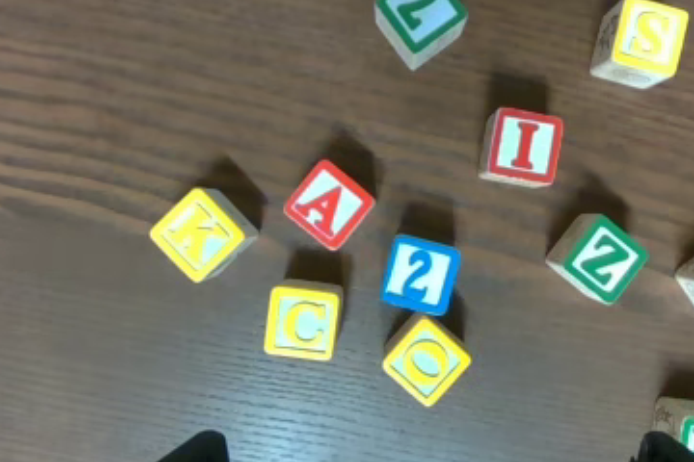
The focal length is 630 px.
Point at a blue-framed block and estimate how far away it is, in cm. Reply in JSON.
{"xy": [411, 297], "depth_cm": 27.4}
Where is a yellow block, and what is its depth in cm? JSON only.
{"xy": [428, 359], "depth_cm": 27.6}
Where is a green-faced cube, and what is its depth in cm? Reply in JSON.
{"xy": [596, 256], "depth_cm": 27.8}
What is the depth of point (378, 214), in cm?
30.1
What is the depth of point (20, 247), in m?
0.292
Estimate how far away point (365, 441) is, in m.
0.307
